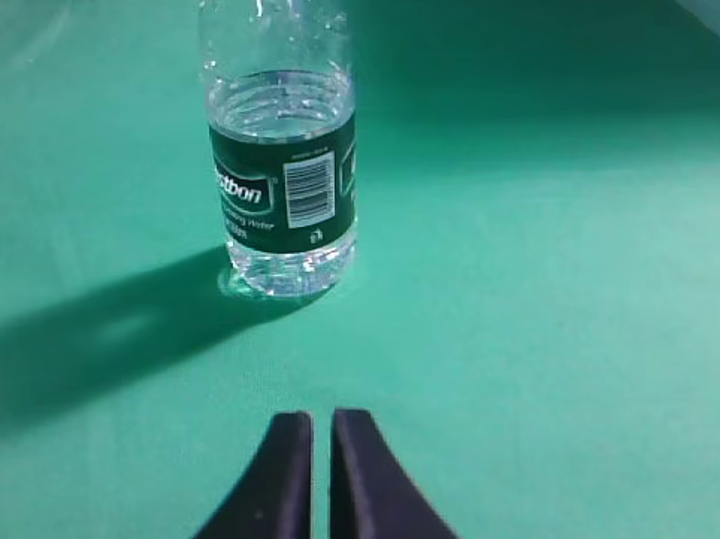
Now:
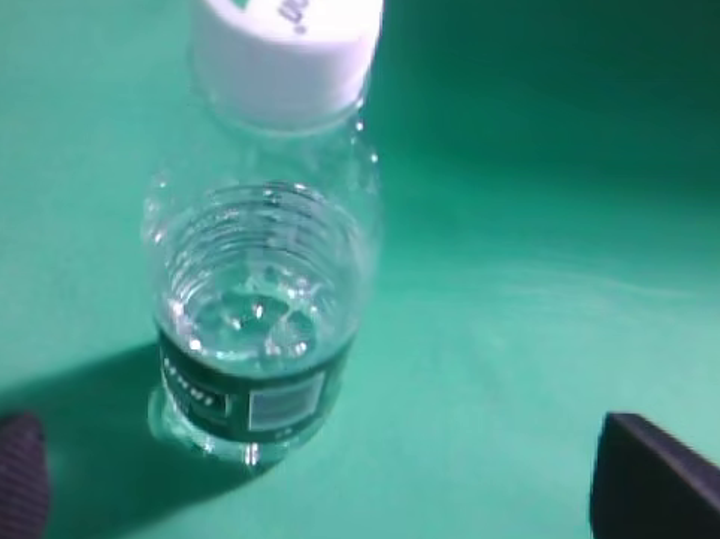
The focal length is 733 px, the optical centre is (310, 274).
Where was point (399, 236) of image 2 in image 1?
[392, 169]
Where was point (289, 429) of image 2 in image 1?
[319, 231]
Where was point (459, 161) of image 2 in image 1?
[431, 126]
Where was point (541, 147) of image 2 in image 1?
[493, 110]
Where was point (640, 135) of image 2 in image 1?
[569, 94]
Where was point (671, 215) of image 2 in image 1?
[603, 132]
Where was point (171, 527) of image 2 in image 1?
[244, 338]
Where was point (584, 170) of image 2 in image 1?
[530, 118]
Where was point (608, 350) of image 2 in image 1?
[567, 207]
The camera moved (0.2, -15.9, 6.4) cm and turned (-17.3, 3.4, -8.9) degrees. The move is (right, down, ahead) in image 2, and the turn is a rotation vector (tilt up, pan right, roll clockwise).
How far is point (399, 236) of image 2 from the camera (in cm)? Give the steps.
In image 1: (392, 169)
Lens distortion: small
With the camera's turn undone = (392, 169) rotated by (17.3, -3.4, 8.9) degrees = (388, -60)
Shift in y = -60 - 236 = -296 px
Pixels from centre = -60 - 274 = -334 px
Depth = (focal length * move down - pixels from centre * move ahead) / shift = (733 * (-15.9) - (-334) * 6.4) / (-296) = (-11654.7 - (-2137.6)) / (-296) = -9517.1 / (-296) = 32.2 cm
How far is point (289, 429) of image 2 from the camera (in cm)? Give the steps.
In image 1: (319, 231)
Lens distortion: small
With the camera's turn undone = (319, 231) rotated by (17.3, -3.4, 8.9) degrees = (300, -3)
Shift in y = -3 - 429 = -432 px
Pixels from centre = -3 - 274 = -277 px
Depth = (focal length * move down - pixels from centre * move ahead) / shift = (733 * (-15.9) - (-277) * 6.4) / (-432) = (-11654.7 - (-1772.8)) / (-432) = -9881.9 / (-432) = 22.9 cm
